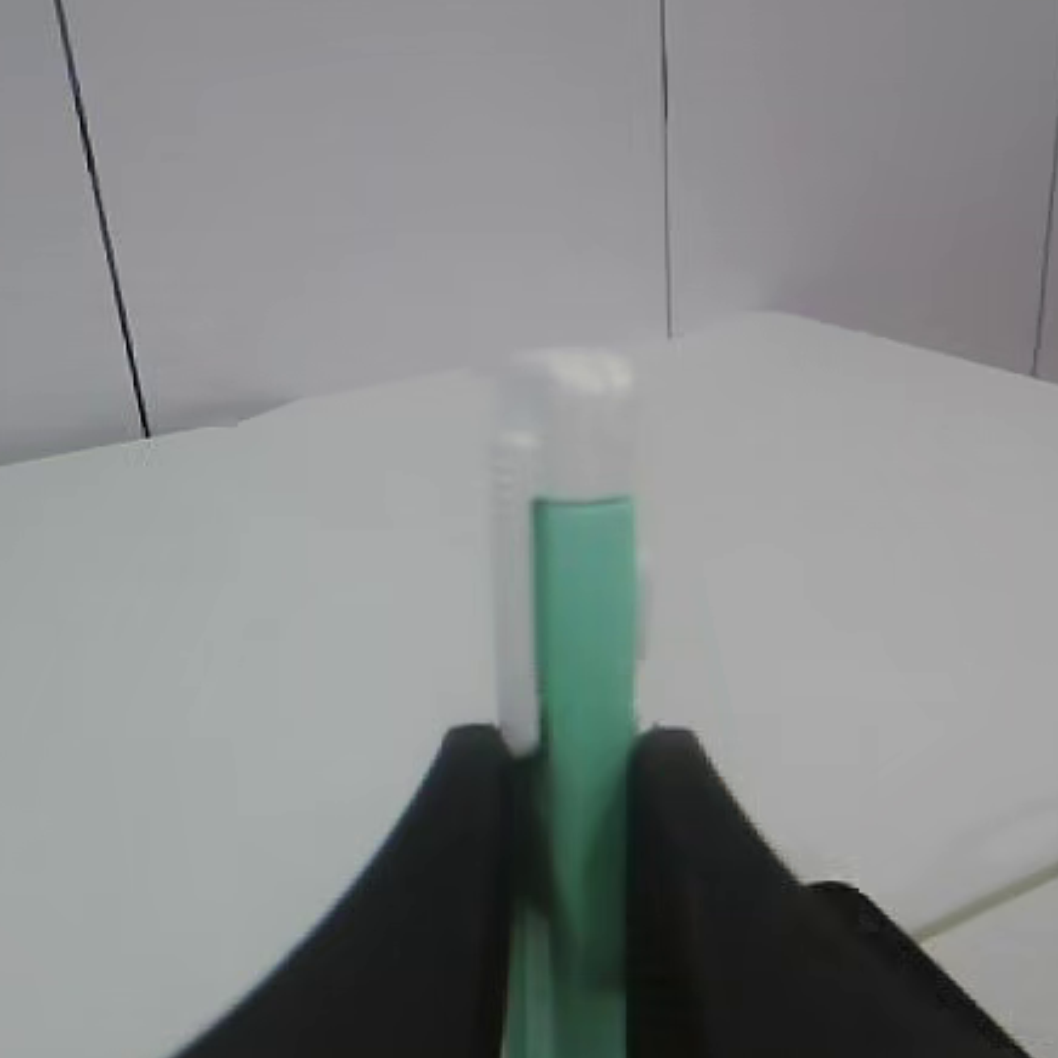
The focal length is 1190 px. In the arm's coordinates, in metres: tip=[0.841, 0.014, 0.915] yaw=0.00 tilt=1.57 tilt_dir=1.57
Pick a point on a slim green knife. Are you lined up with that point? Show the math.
Slim green knife: at (581, 569)
Spot straight below the gripper: (573, 819)
Gap right in the image ≈ 0.001 m
Gap up in the image ≈ 0.002 m
Image right, in the arm's axes = (cos(yaw), sin(yaw)) = (cos(0.00), sin(0.00)) = (1.000, 0.000)
Image up, in the arm's axes = (-sin(yaw), cos(yaw)) = (0.000, 1.000)
Move = gap right · image right + gap up · image up = 0.001 · (1.000, 0.000) + 0.002 · (0.000, 1.000) = (0.001, 0.002) m
Goal = tip + move = (0.841, 0.014) + (0.001, 0.002) = (0.842, 0.016) m
Distance to move = √(0.001² + 0.002²) = 0.002 m
Lined up (within 0.02 m)? 0.002 < 0.02, so yes
